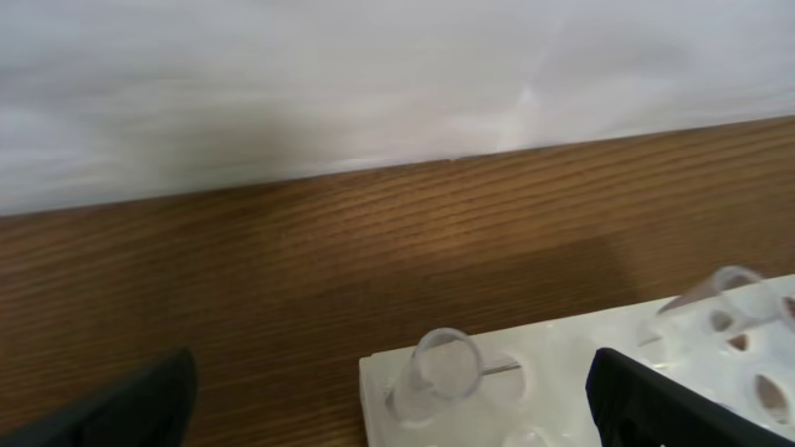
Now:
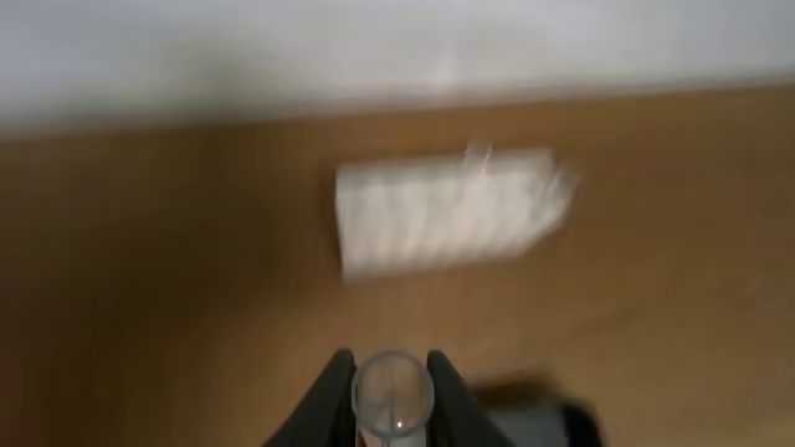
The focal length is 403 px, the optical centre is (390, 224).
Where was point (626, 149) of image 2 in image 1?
out of view
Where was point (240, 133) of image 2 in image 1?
[184, 236]
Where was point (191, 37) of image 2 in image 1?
[64, 74]
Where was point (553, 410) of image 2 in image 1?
out of view
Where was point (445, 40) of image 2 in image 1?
[527, 57]
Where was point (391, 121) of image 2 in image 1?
[434, 196]
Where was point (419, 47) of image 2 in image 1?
[482, 73]
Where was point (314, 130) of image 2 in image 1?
[310, 222]
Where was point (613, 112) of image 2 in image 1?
[764, 156]
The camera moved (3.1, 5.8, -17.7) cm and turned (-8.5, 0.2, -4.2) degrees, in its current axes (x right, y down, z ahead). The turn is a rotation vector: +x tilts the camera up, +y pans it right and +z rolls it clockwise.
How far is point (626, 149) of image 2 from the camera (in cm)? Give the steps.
Same point in image 1: out of view, so can't triangulate
Depth ≈ 46.5 cm
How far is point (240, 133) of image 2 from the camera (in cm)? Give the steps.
Same point in image 1: (184, 236)
Lens distortion: small
With the camera's turn undone = (184, 236) rotated by (8.5, -0.2, 4.2) degrees = (182, 161)
Parallax in x = 182 - 240 = -58 px
Pixels from centre = 182 - 390 = -208 px
Depth = (focal length × move right - pixels from centre × move ahead) / parallax = (403 × 3.1 - (-208) × (-17.7)) / (-58) = (1249.3 - 3681.6) / (-58) = -2432.3 / (-58) = 41.9 cm
